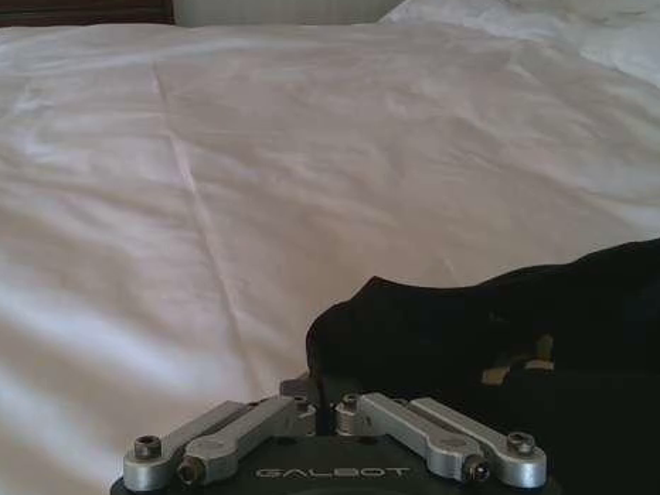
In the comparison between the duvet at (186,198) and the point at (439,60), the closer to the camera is the duvet at (186,198).
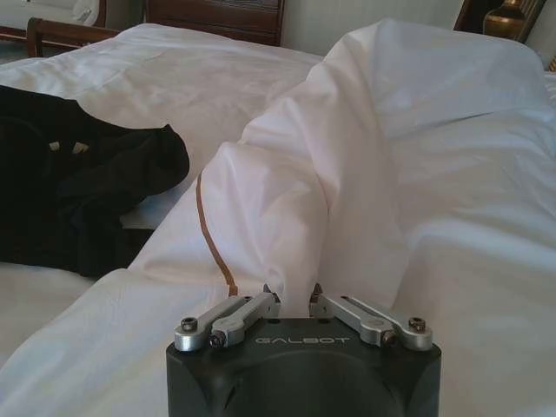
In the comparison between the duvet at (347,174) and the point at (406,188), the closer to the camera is the duvet at (347,174).
